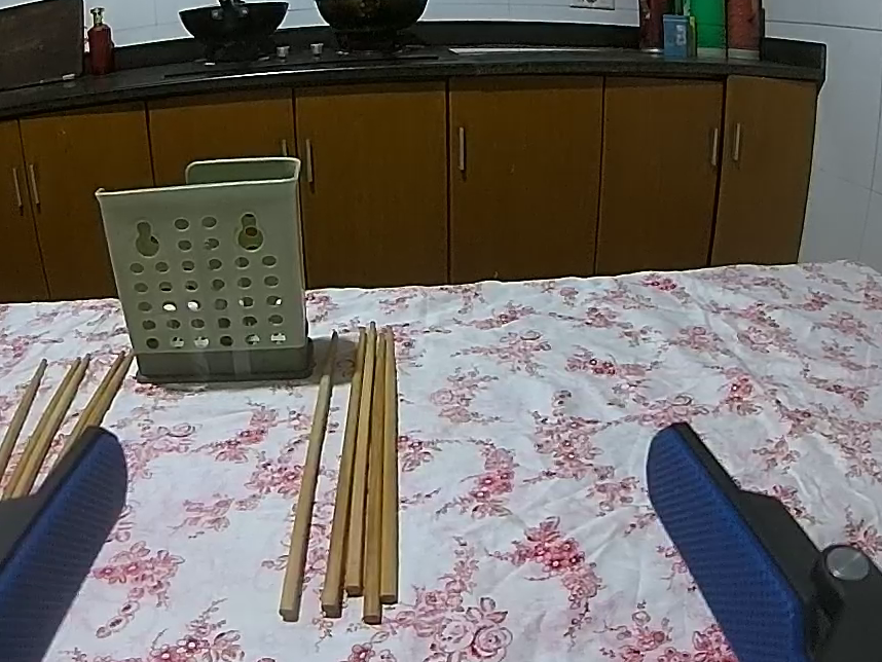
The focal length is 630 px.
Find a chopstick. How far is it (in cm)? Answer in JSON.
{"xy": [321, 411], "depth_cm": 38.9}
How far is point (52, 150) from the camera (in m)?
1.50
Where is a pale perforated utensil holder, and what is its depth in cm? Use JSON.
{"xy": [207, 258], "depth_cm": 40.1}
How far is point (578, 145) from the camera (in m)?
1.59
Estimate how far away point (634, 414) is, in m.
0.38
